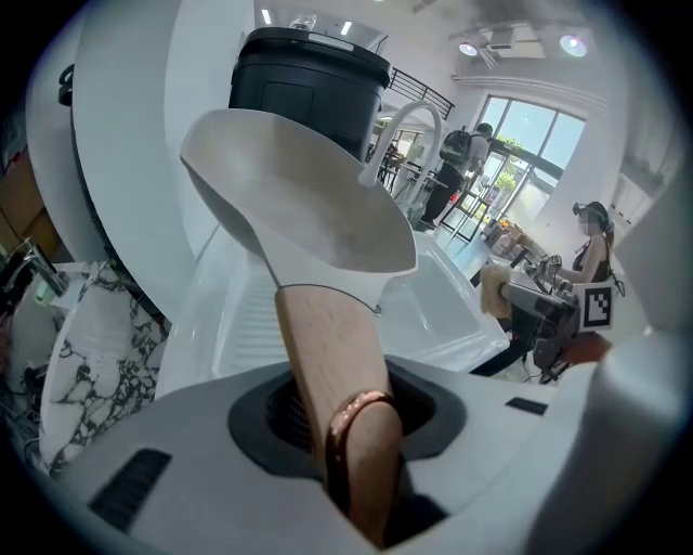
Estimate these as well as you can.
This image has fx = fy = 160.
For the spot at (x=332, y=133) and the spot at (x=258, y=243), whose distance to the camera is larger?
The spot at (x=332, y=133)
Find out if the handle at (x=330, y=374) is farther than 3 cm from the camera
Yes
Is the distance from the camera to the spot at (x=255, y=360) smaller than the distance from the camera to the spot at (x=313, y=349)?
No
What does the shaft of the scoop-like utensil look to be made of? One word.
Wood
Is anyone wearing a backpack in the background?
Yes, a person standing near the big windows has one on.
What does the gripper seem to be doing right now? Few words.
Holding a scoop-like utensil over a sink
